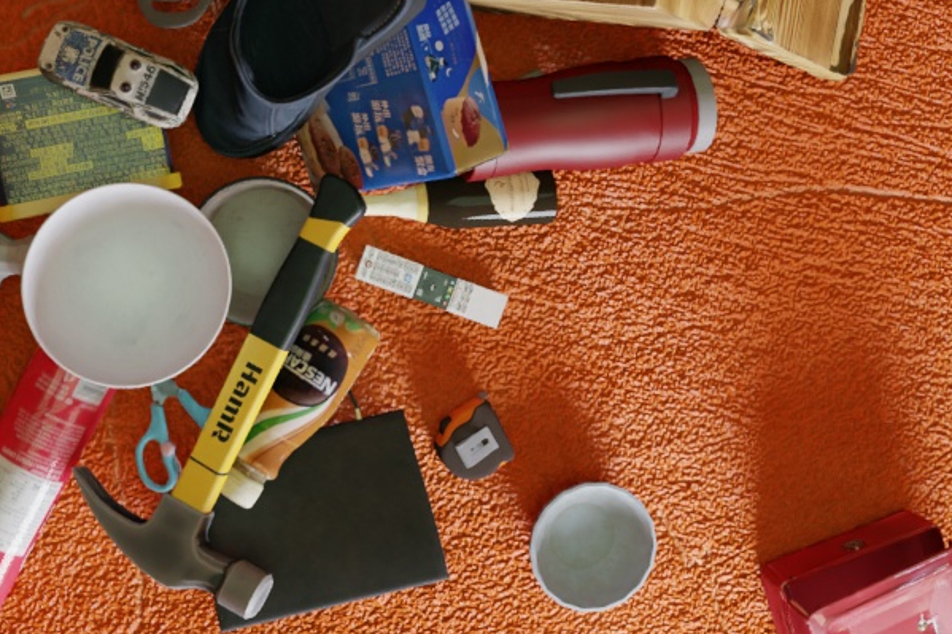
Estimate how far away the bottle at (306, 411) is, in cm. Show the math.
Edge pixels: (355, 313), (237, 506)
Physical span parallel to the image plane ≈ 17.2 cm
Span in pixels = √((355 − 237)² + (506 − 313)²) = 226 px
Focal length ≈ 1460 px
Depth = focal length × physical span / span in pixels = 1460 × 17.2 / 226 = 111.1 cm
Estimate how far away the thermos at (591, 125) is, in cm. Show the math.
Edge pixels: (465, 172), (711, 142)
Physical span parallel to the image plane ≈ 19.3 cm
Span in pixels = √((711 − 465)² + (172 − 142)²) = 248 px
Depth = focal length × physical span / span in pixels = 1460 × 19.3 / 248 = 113.6 cm
